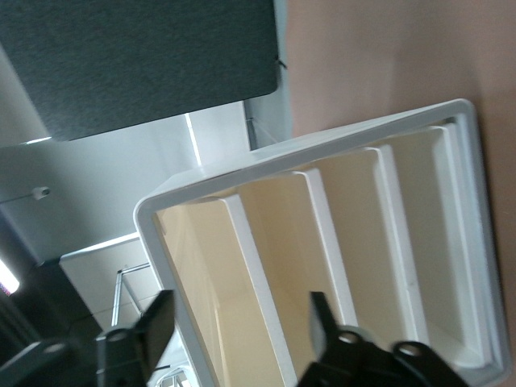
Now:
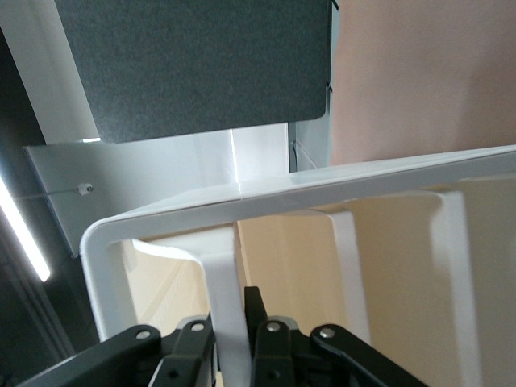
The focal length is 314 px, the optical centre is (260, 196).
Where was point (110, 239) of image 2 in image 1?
[153, 210]
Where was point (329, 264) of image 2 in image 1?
[306, 209]
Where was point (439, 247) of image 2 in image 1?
[381, 186]
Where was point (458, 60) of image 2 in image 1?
[384, 42]
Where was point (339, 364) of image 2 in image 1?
on the gripper
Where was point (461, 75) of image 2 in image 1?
[388, 54]
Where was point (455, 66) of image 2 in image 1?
[383, 47]
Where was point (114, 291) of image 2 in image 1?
[159, 246]
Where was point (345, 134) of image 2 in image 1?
[302, 108]
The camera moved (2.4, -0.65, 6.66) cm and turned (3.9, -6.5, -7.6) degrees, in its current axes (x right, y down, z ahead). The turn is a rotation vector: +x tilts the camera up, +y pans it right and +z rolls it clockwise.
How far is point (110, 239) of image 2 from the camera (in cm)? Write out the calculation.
In image 1: (153, 210)
Lens distortion: small
Without the rotation = (153, 210) rotated by (-3.9, 6.5, 7.6) degrees = (189, 219)
Shift in x = 189 − 110 = 79 px
Pixels from centre = 189 − 260 = -71 px
Depth = (focal length × move right − pixels from centre × move ahead) / shift = (314 × 2.4 − (-71) × 6.66) / 79 = (753.6 − (-472.86)) / 79 = 1226.46 / 79 = 15.5 cm
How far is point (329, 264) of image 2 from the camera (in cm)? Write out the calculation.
In image 1: (306, 209)
Lens distortion: small
Without the rotation = (306, 209) rotated by (-3.9, 6.5, 7.6) degrees = (340, 240)
Shift in y = 240 − 264 = -24 px
Pixels from centre = 240 − 196 = 44 px
Depth = (focal length × move down − pixels from centre × move ahead) / shift = (314 × (-0.65) − 44 × 6.66) / (-24) = (-204.1 − 293.04) / (-24) = -497.14 / (-24) = 20.7 cm
